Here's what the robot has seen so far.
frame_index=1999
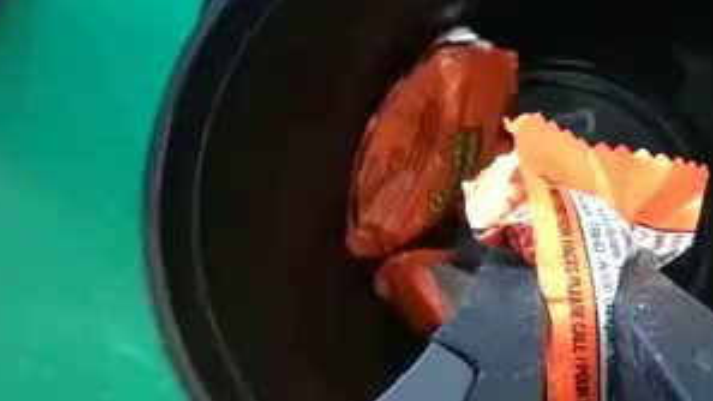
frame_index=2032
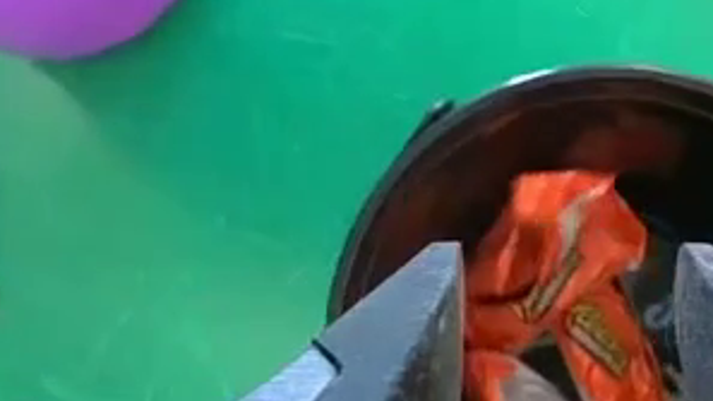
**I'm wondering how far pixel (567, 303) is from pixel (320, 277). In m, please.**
0.103 meters

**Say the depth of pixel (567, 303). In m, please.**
0.275 meters

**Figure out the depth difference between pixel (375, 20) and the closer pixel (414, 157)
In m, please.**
0.138 meters

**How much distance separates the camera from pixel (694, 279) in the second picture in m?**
0.091 meters

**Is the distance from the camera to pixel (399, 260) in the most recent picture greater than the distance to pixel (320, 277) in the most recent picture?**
no

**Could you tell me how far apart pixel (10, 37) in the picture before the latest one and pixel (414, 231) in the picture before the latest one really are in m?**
0.210 meters

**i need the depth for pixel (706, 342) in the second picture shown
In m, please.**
0.087 meters

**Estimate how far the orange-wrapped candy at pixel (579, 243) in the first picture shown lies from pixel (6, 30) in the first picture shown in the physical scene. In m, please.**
0.306 meters

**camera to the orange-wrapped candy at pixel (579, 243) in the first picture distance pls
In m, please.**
0.094 meters

